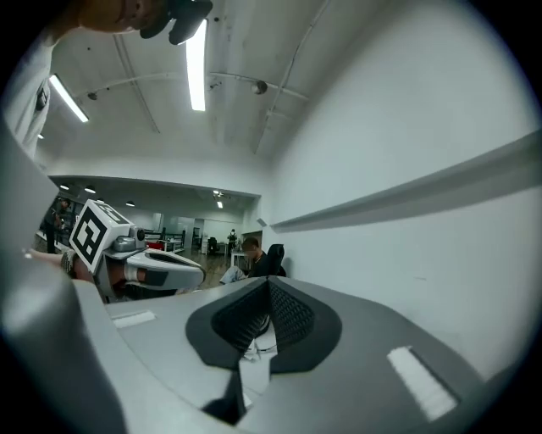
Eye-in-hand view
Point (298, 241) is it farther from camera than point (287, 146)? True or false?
False.

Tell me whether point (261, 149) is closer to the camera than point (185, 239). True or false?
True.

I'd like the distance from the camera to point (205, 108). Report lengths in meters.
1.36 m.

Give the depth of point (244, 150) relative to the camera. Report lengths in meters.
2.90 m.

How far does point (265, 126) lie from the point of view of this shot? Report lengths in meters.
2.02 m.

